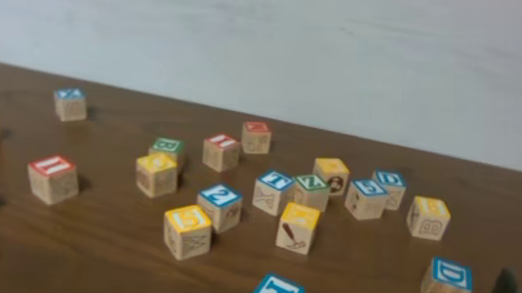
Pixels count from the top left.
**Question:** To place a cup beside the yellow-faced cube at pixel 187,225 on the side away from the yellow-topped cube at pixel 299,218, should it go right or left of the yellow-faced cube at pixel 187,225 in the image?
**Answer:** left

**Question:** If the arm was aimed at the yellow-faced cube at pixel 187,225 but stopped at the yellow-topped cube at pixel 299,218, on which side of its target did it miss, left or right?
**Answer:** right

